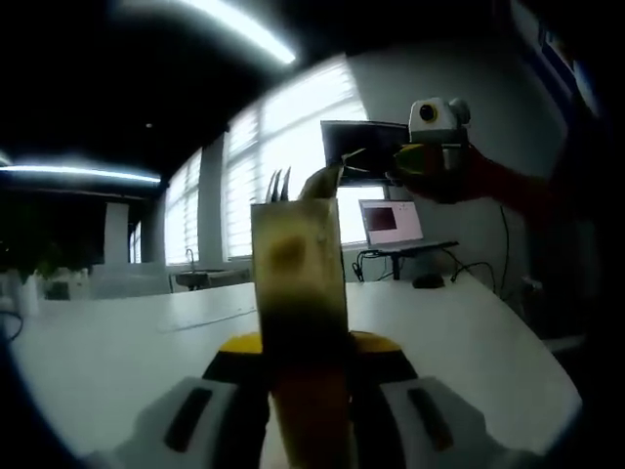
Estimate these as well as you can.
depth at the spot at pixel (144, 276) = 2.6 feet
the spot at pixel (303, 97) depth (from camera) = 5.5 feet
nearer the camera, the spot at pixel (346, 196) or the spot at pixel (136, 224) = the spot at pixel (346, 196)
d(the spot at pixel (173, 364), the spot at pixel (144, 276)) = 3.0 feet
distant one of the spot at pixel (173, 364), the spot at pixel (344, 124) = the spot at pixel (344, 124)
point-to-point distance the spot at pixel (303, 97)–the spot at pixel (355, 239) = 4.9 feet
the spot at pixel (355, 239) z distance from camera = 4.5 feet
